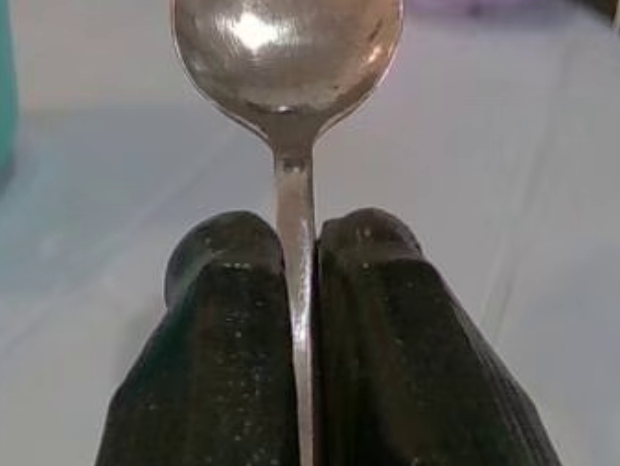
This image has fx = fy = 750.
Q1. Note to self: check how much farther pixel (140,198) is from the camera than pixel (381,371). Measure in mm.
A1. 175 mm.

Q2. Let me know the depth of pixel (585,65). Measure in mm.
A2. 379 mm.

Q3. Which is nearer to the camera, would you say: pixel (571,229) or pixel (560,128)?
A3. Pixel (571,229).

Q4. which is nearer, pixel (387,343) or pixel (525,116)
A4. Pixel (387,343).

